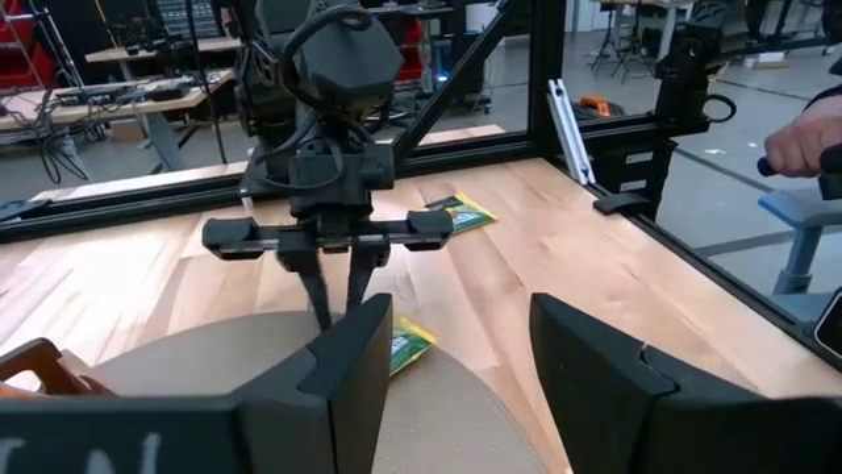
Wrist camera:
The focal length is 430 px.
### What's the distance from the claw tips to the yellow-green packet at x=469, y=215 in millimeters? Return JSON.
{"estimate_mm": 374}

